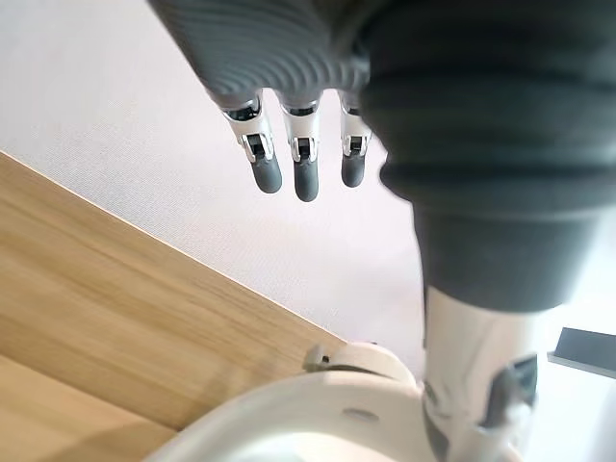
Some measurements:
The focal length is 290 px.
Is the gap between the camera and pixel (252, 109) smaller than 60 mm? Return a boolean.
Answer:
false
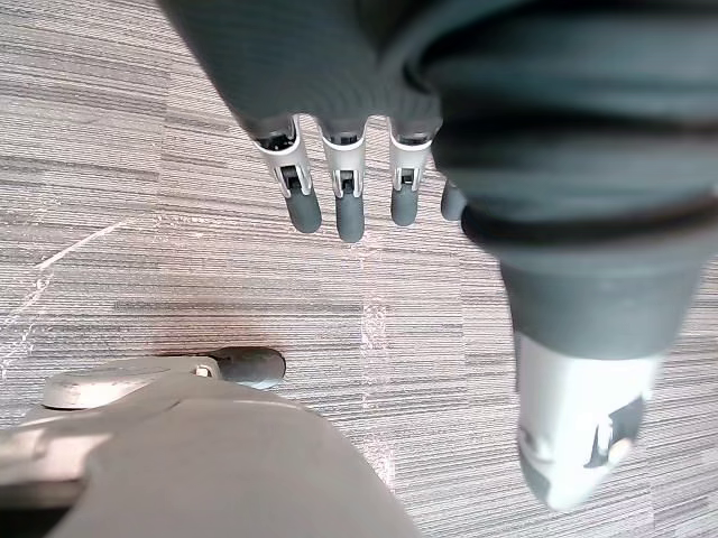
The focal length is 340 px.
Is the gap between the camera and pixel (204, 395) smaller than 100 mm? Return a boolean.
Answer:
false
